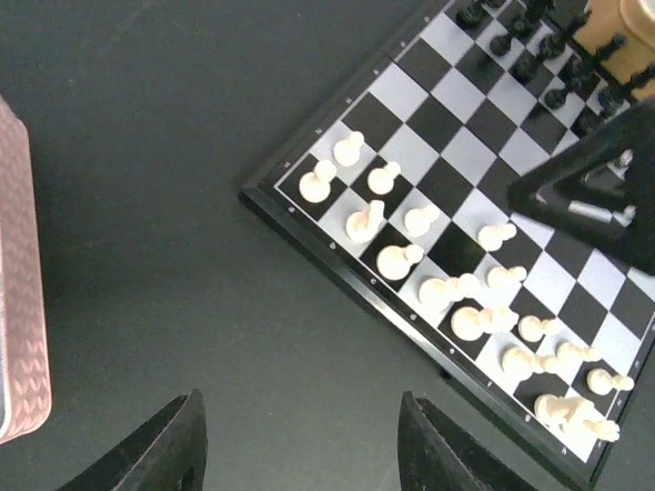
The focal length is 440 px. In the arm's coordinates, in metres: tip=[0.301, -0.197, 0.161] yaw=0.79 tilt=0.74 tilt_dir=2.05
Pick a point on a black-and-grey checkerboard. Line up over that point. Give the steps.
Black-and-grey checkerboard: at (433, 64)
Where the gripper would land: (232, 394)
Error right in the image ≈ 0.127 m
Error up in the image ≈ 0.220 m
Image right, in the arm's axes = (cos(yaw), sin(yaw)) = (cos(0.79), sin(0.79)) = (0.704, 0.710)
Image up, in the arm's axes = (-sin(yaw), cos(yaw)) = (-0.710, 0.704)
Move = error right × image right + error up × image up = 0.127 × (0.704, 0.710) + 0.220 × (-0.710, 0.704) = (-0.067, 0.245) m
New position = tip + move = (0.301, -0.197) + (-0.067, 0.245) = (0.234, 0.048) m
Length of the move = √((-0.067)² + 0.245²) = 0.254 m
Lined up to begin with (within 0.02 m)? 0.254 ≥ 0.02, so no
